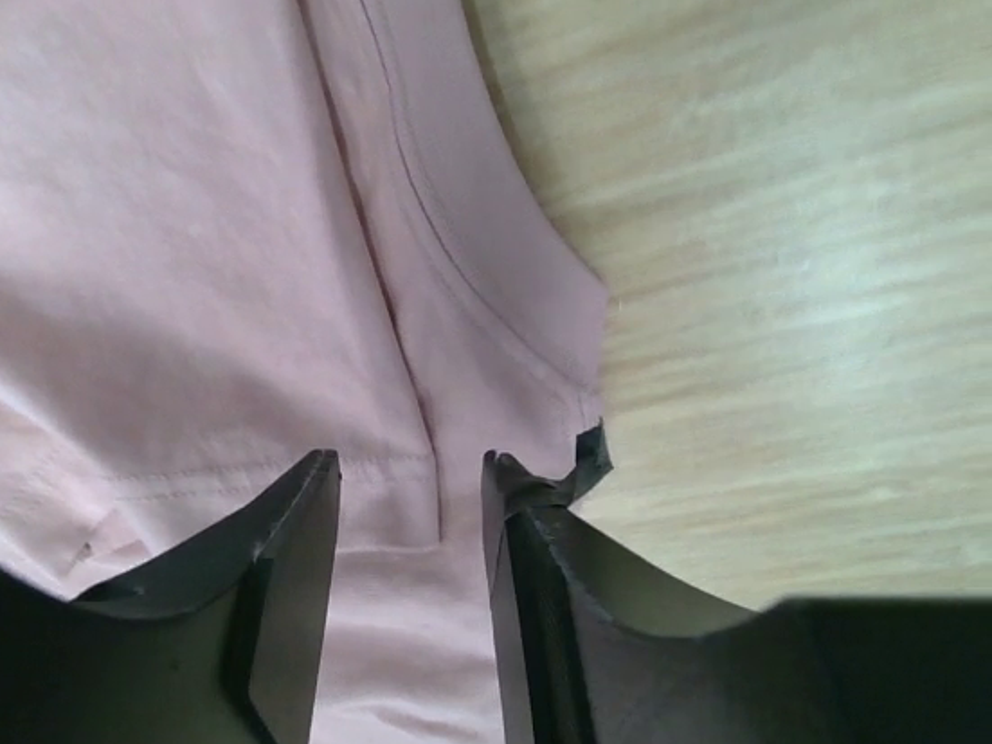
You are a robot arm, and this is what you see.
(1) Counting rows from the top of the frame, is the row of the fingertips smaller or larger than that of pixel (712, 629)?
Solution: smaller
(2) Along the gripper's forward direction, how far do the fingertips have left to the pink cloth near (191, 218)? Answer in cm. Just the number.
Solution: 7.0
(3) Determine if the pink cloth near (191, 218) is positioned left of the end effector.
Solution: yes
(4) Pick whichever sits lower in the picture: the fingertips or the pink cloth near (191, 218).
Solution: the fingertips
